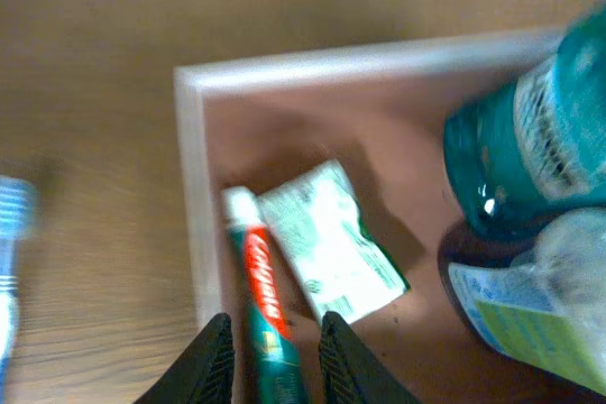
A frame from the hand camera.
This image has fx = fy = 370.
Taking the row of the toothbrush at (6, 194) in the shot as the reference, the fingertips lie below it.
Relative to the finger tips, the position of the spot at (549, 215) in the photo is higher.
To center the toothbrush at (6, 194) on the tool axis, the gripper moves 17.7 centimeters to the left and 2.6 centimeters down.
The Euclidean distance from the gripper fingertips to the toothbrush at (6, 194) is 22.8 centimeters.
